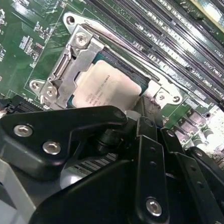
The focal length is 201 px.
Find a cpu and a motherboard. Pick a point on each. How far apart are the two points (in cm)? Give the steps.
Cpu: pixel (108, 85), depth: about 14.7 cm
Motherboard: pixel (1, 45), depth: about 14.0 cm
Gap across the image: about 8.0 cm
Depth gap = 14.7 - 14.0 = 0.7 cm
Distance = sqrt(gap across the image^2 + depth gap^2) = sqrt(8.0^2 + 0.7^2) = 8.0 cm
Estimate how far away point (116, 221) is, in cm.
6.3
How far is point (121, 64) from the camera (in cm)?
14.3
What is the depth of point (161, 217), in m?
0.06
